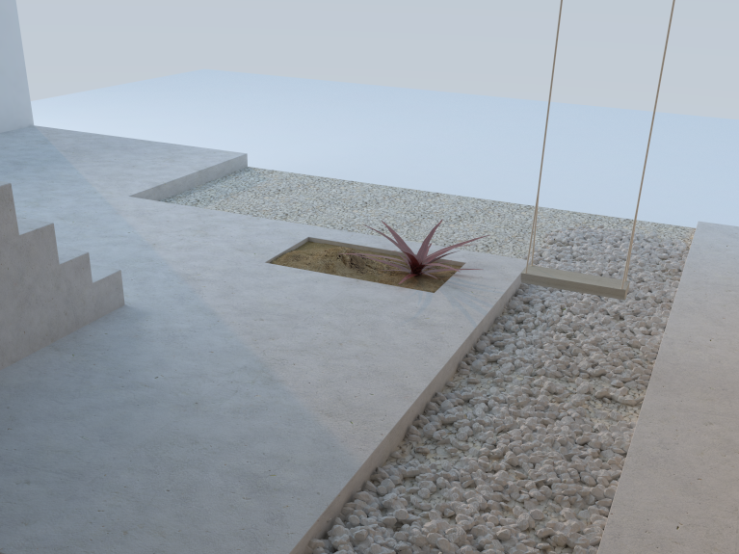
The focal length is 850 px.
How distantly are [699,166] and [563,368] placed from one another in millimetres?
8229

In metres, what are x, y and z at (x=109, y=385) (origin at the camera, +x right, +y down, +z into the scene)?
(-1.05, 0.44, 3.41)

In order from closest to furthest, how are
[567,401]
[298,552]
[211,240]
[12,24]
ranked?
[298,552]
[567,401]
[211,240]
[12,24]

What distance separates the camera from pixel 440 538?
2.61 metres

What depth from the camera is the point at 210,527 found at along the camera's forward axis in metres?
2.55

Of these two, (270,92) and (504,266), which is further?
(270,92)

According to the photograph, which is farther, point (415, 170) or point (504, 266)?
point (415, 170)

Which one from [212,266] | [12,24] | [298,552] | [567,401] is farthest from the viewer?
[12,24]

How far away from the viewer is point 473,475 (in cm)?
301

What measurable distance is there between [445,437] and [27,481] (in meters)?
1.54

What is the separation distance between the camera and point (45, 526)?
2528 mm

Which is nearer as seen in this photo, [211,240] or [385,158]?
[211,240]

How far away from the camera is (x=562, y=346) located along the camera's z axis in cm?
409

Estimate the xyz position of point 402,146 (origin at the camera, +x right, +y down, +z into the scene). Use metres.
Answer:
(0.44, -1.72, 11.70)

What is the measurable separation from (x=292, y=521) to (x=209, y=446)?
0.55 meters

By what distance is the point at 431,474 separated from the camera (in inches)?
118

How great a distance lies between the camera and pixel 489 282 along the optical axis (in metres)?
4.67

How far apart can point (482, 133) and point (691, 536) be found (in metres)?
10.5

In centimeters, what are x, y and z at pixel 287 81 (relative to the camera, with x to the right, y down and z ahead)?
(-159, -376, 1713)

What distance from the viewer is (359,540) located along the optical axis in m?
2.60

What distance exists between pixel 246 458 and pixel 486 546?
0.89m

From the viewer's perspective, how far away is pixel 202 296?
4355 millimetres

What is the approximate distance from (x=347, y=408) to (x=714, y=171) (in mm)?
8978
